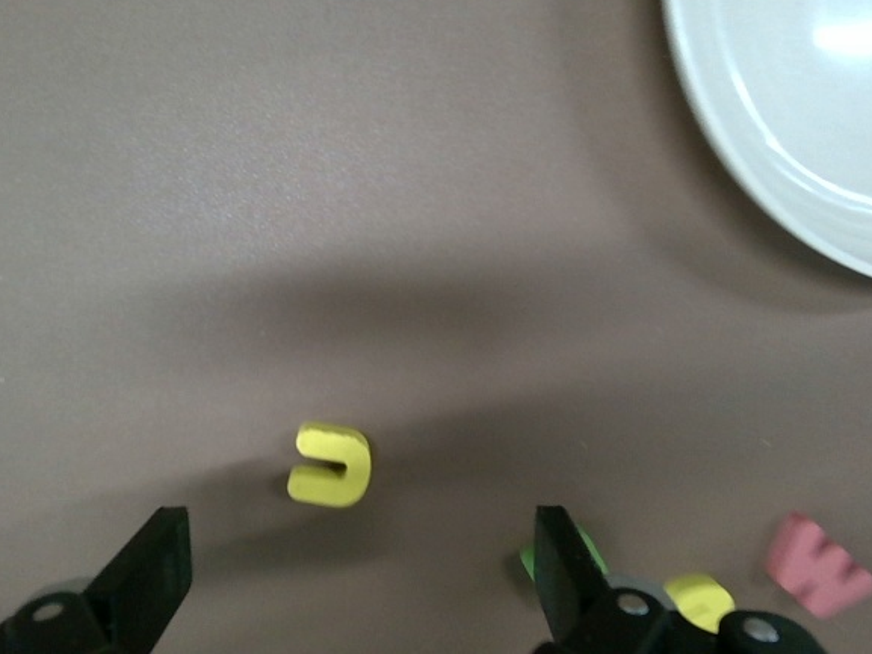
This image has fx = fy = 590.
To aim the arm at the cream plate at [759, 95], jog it 0.122 metres right and 0.123 metres up.
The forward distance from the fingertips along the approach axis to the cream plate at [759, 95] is 0.028 metres.
